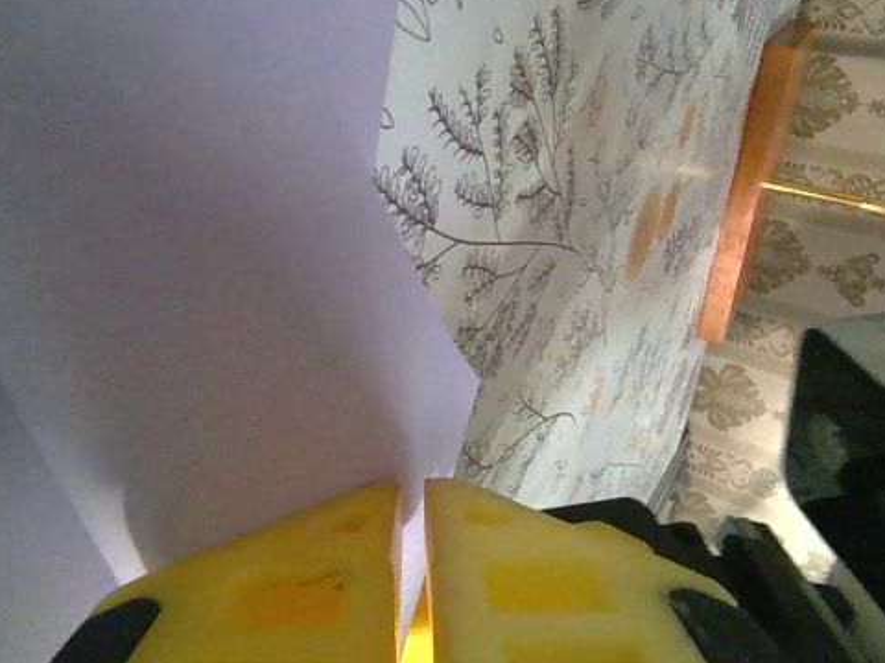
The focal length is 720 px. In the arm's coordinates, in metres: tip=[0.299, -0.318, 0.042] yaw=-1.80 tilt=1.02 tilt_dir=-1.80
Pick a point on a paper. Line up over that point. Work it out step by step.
Paper: at (96, 32)
Going straight down, the gripper lands at: (264, 448)
Offset right in the picture ≈ -0.019 m
Offset up in the picture ≈ 0.062 m
Picture right, in the arm's axes = (cos(yaw), sin(yaw)) = (cos(-1.80), sin(-1.80)) = (-0.227, -0.974)
Picture up, in the arm's axes = (-sin(yaw), cos(yaw)) = (0.974, -0.227)
Move = offset right * picture right + offset up * picture up = -0.019 * (-0.227, -0.974) + 0.062 * (0.974, -0.227) = (0.065, 0.004) m
Goal = tip + move = (0.299, -0.318) + (0.065, 0.004) = (0.364, -0.314) m
Distance to move = sqrt(0.065^2 + 0.004^2) = 0.065 m
Lined up already (within 0.02 m)? 0.065 >= 0.02, so no
